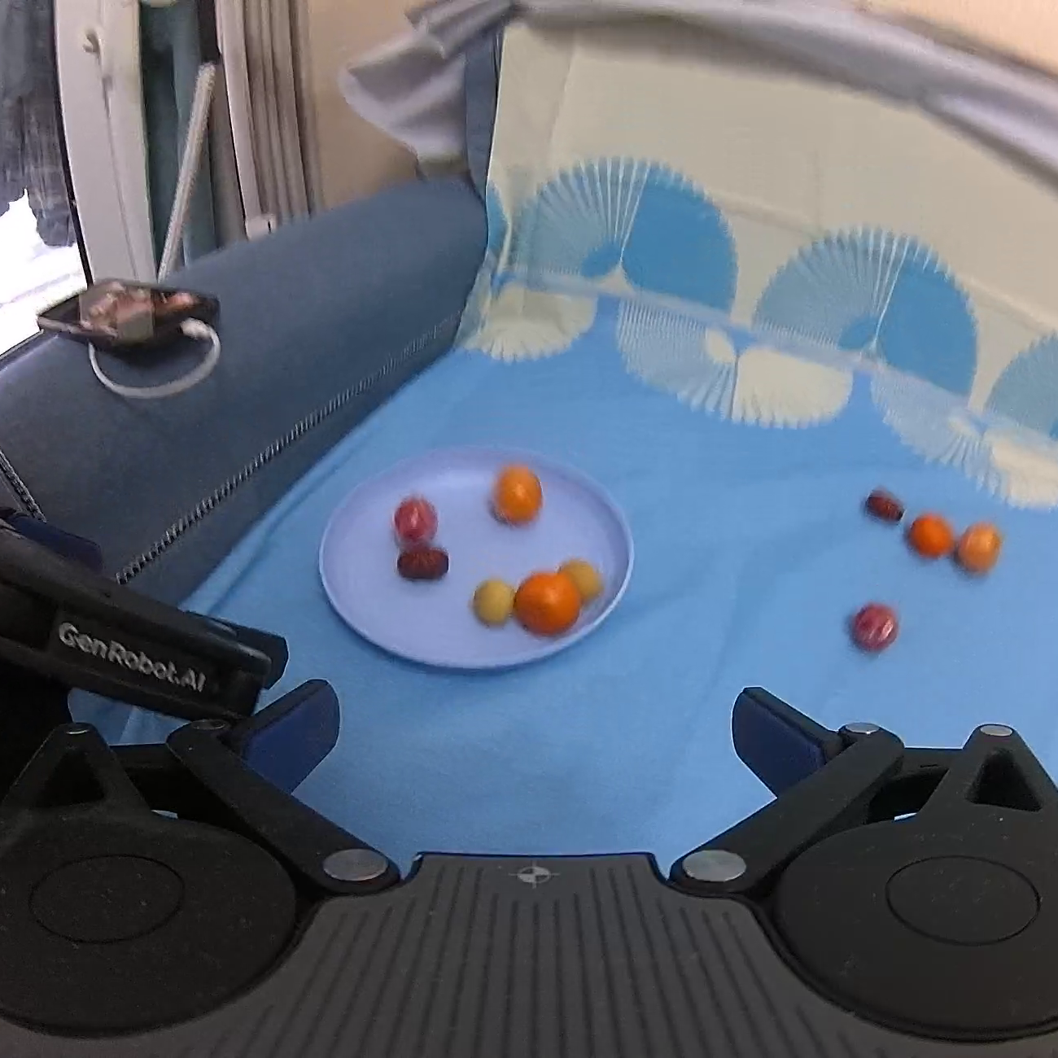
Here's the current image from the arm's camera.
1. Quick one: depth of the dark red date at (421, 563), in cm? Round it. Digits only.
38
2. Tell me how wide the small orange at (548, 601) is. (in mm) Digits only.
38
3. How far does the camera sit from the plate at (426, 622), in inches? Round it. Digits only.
14
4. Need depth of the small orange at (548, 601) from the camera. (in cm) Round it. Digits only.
34
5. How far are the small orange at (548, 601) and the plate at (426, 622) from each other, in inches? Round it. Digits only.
3
